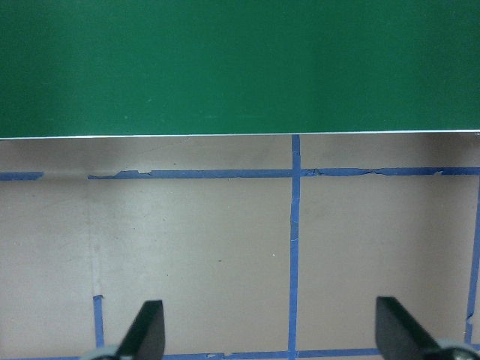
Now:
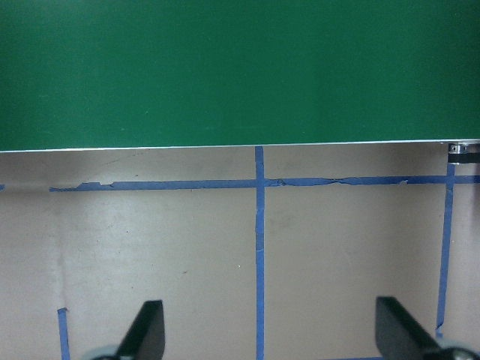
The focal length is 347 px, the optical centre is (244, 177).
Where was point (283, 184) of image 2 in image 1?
[319, 174]
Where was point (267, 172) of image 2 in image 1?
[303, 161]
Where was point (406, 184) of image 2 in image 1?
[441, 175]
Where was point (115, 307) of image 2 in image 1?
[150, 294]
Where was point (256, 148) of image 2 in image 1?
[293, 138]
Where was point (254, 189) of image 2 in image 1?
[290, 179]
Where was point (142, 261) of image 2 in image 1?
[178, 249]
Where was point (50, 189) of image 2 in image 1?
[88, 177]
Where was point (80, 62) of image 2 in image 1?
[129, 49]
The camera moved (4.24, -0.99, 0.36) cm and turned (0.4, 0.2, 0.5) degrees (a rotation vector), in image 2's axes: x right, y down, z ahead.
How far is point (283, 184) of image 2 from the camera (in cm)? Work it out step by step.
Match in image 1: (319, 174)
Lens distortion: small
Without the rotation = (319, 174) rotated by (-0.4, -0.2, -0.5) degrees = (318, 176)
Parallax in x = 318 - 283 = 35 px
Pixels from centre = 318 - 244 = 74 px
Depth = (focal length * move right - pixels from centre * move ahead) / parallax = (347 * 4.24 - 74 * 0.36) / 35 = (1471.28 - 26.64) / 35 = 1444.64 / 35 = 41.3 cm
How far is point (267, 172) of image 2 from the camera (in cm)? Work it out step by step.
Match in image 1: (303, 161)
Lens distortion: small
Without the rotation = (303, 161) rotated by (-0.4, -0.2, -0.5) degrees = (302, 163)
Parallax in x = 302 - 267 = 35 px
Pixels from centre = 302 - 244 = 58 px
Depth = (focal length * move right - pixels from centre * move ahead) / parallax = (347 * 4.24 - 58 * 0.36) / 35 = (1471.28 - 20.88) / 35 = 1450.4 / 35 = 41.4 cm
